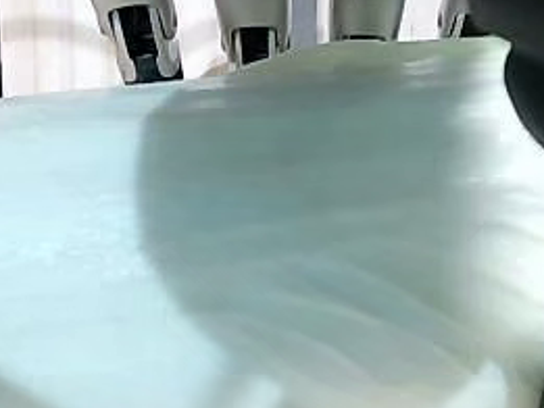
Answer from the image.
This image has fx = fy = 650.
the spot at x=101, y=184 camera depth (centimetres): 11.3
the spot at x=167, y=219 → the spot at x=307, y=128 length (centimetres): 2.8
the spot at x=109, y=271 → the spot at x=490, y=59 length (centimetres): 7.2
